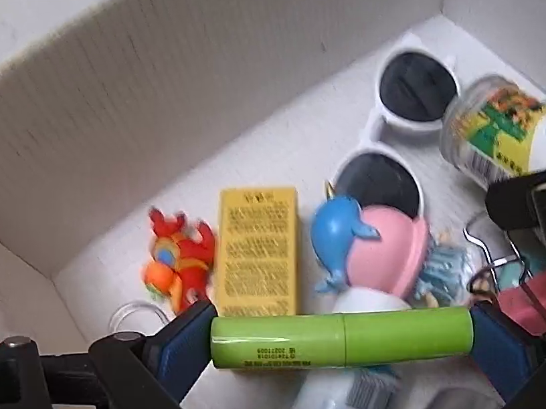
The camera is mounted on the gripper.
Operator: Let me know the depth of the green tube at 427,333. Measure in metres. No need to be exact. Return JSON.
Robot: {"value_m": 0.13}
